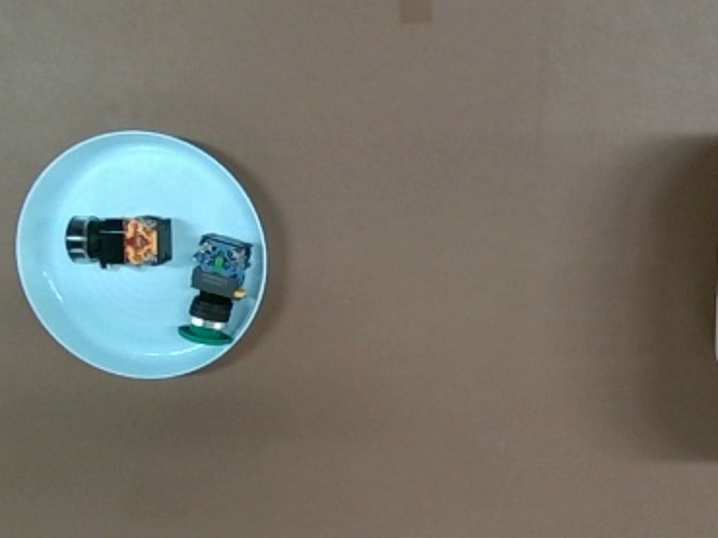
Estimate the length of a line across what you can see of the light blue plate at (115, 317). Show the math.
Physical span ≈ 18.4 cm
Edge pixels: (140, 133), (140, 377)
Span in the image = 377 - 133 = 244 px
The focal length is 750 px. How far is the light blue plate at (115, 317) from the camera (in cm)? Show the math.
Depth = focal length × physical span / span in the image = 750 × 18.4 / 244 = 56.6 cm
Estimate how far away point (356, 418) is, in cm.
59.5
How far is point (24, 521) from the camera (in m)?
0.609
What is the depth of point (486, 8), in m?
0.545
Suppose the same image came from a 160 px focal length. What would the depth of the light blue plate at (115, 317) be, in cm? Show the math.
Depth = focal length × physical span / span in the image = 160 × 18.4 / 244 = 12.1 cm
